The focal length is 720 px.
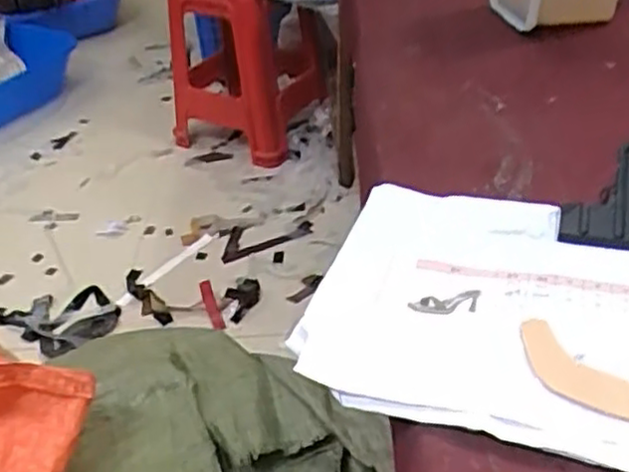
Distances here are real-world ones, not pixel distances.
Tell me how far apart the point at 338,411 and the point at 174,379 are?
0.678 ft

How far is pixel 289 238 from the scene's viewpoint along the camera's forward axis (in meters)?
1.677

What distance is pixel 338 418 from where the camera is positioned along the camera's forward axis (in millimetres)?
844

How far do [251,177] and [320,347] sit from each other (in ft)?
4.721

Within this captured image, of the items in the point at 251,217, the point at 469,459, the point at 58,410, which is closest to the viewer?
the point at 469,459

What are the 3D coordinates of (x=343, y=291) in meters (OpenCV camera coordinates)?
(0.021, 0.040, 0.516)

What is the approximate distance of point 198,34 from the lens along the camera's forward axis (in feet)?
8.021

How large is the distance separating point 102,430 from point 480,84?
0.592m

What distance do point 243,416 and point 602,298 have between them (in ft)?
1.501

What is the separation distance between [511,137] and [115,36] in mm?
2092

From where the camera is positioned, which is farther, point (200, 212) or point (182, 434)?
point (200, 212)

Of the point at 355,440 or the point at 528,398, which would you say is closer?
the point at 528,398

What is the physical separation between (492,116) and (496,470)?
400 millimetres

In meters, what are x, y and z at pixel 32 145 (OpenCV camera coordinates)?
(-0.788, -0.252, 2.042)

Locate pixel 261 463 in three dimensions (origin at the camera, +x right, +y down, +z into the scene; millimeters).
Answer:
(-59, 252, 803)

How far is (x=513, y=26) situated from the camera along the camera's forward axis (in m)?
0.839

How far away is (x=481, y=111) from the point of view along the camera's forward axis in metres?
0.711

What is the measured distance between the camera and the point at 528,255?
0.535m

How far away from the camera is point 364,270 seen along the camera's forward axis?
0.523 m

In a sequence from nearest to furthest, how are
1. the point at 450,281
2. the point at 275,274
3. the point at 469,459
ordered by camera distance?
the point at 469,459
the point at 450,281
the point at 275,274

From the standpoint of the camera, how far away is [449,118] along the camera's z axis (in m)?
0.693

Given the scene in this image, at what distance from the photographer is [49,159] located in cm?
201.7

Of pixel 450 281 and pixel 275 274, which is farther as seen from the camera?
pixel 275 274
